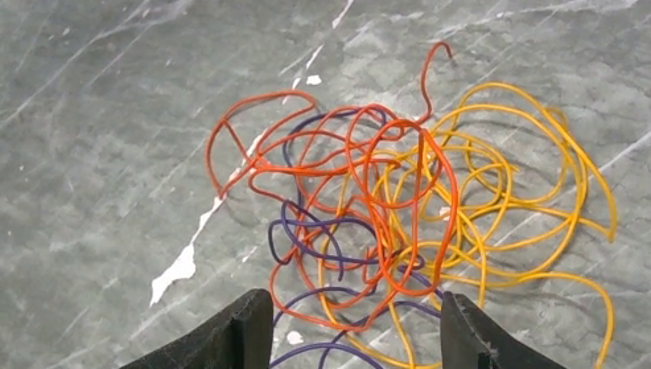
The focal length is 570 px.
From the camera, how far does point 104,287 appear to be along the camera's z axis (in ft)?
1.091

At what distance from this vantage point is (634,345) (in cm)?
21.7

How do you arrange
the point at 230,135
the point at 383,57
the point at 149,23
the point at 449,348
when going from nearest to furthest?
the point at 449,348 < the point at 383,57 < the point at 230,135 < the point at 149,23

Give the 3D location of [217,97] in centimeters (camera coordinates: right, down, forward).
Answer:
(-6.3, -5.1, 35.1)

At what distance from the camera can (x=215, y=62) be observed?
1.185ft

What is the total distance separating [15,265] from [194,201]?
0.425ft

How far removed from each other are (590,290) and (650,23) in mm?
132

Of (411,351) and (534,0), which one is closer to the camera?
(411,351)

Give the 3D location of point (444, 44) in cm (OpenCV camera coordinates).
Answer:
(6.3, -7.3, 30.3)

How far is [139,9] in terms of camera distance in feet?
1.330

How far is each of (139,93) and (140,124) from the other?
0.023 meters

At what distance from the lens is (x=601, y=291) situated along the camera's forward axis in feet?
0.749

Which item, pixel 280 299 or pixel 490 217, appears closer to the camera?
pixel 490 217

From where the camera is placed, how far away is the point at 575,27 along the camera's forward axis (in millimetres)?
279

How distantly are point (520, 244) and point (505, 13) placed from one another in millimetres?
125

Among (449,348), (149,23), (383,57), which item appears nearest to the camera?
(449,348)

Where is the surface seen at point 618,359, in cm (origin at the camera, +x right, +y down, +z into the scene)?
(11.9, 7.1, 21.8)

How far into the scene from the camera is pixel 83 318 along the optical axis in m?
0.330

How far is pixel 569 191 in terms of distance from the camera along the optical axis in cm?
25.0

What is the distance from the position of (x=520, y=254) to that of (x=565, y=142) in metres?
0.057

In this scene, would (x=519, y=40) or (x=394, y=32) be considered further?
(x=394, y=32)

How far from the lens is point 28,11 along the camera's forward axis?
1.483 ft

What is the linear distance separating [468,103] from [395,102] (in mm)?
38
